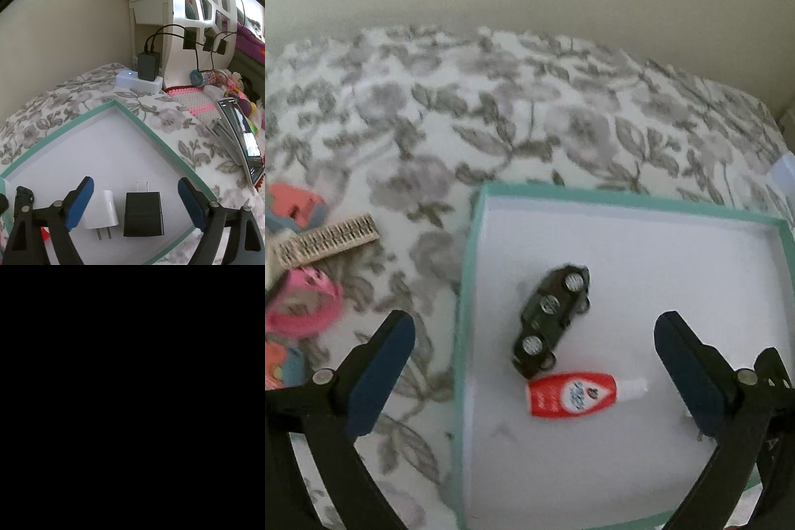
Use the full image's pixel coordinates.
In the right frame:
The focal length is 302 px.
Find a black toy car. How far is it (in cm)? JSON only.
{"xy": [551, 320], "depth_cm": 16.2}
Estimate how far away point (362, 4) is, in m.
0.34
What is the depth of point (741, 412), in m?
0.05
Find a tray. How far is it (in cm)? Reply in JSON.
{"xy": [463, 285], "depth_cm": 16.7}
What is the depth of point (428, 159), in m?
0.24
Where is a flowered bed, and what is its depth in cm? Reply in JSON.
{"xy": [446, 109], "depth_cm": 27.3}
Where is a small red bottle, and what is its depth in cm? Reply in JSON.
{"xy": [573, 394], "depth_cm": 15.1}
